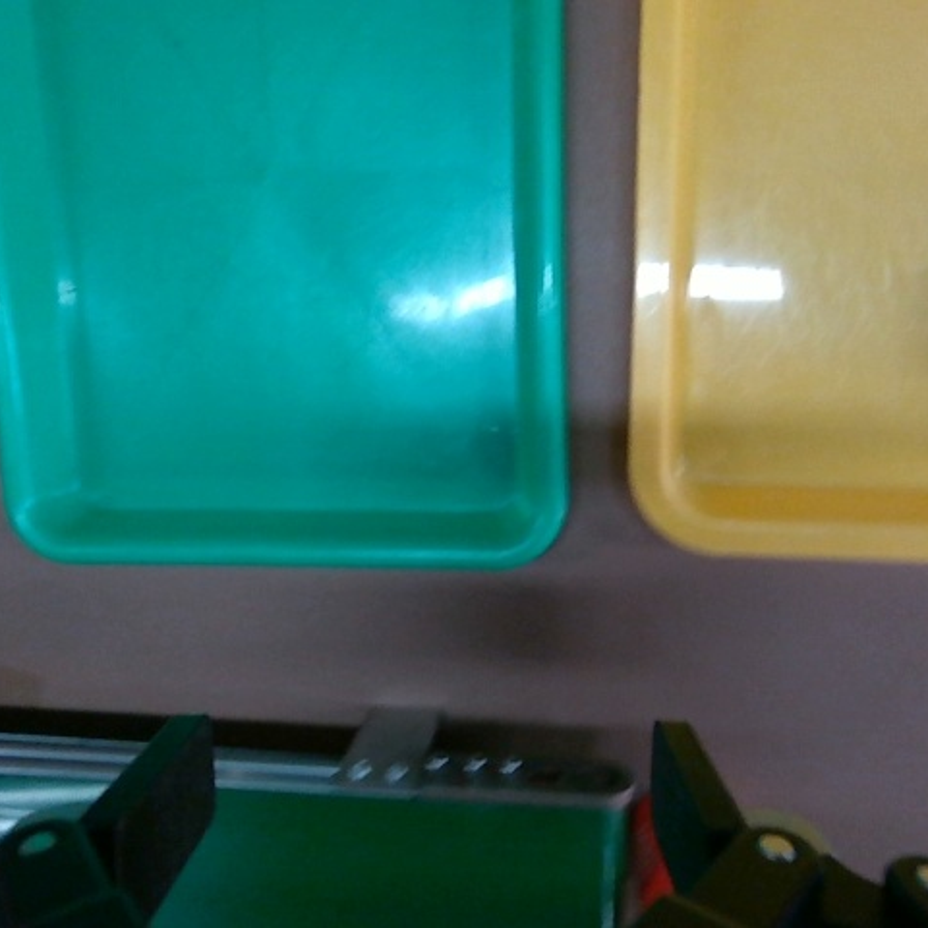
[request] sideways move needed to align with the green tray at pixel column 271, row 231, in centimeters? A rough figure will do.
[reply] For the green tray at pixel column 271, row 231: 8cm to the left.
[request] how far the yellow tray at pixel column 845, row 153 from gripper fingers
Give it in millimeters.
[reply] 275mm.
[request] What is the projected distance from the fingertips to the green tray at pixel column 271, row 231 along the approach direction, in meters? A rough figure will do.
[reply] Approx. 0.18m.
